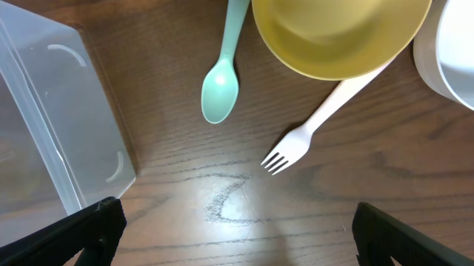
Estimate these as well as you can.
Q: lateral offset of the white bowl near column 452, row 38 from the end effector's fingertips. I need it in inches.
Right 7.1 inches

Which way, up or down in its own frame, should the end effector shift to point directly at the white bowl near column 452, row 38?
Up

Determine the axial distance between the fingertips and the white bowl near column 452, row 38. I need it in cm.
Around 14.4 centimeters

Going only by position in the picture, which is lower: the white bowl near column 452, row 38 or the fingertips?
The fingertips

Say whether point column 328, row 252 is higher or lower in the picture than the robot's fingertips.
Lower

